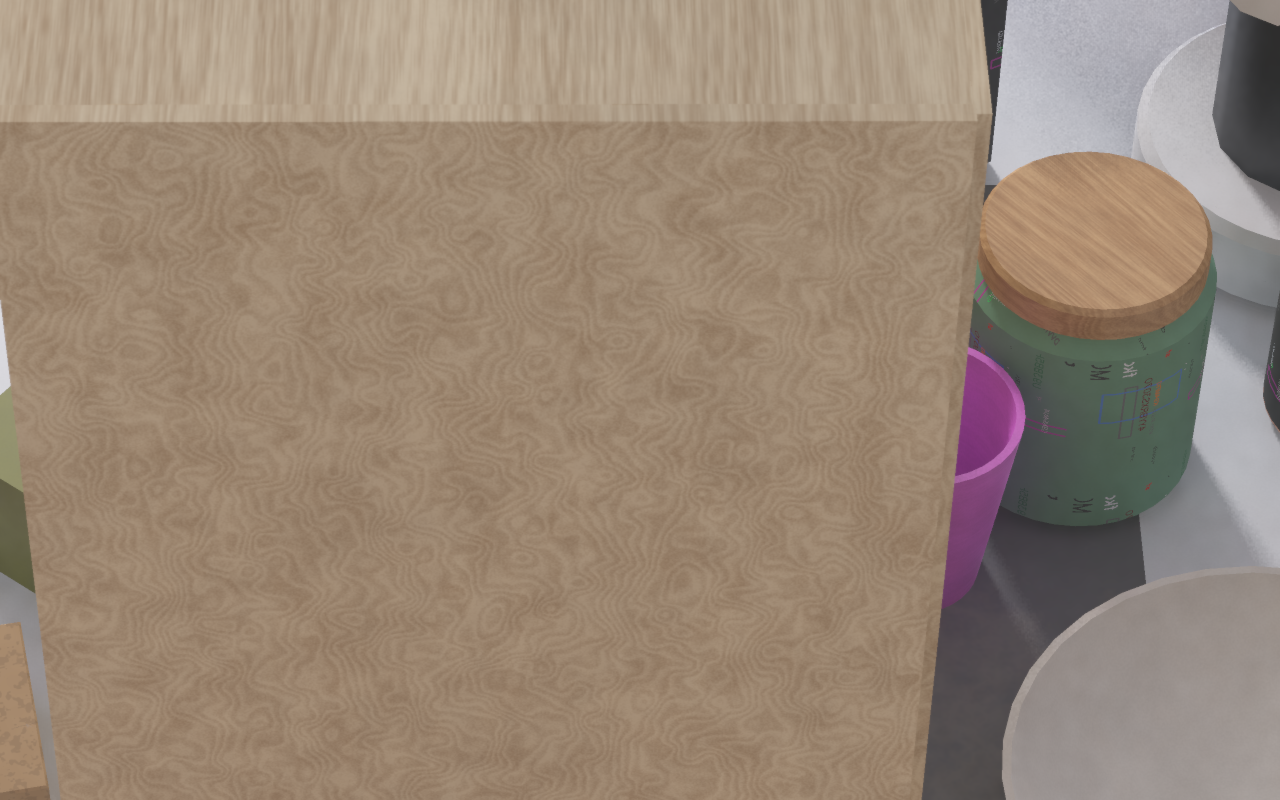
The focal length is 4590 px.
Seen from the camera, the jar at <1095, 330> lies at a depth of 1.57 m.
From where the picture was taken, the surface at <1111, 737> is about 1.56 m away.
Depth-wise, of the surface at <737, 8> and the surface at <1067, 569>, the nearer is the surface at <737, 8>.
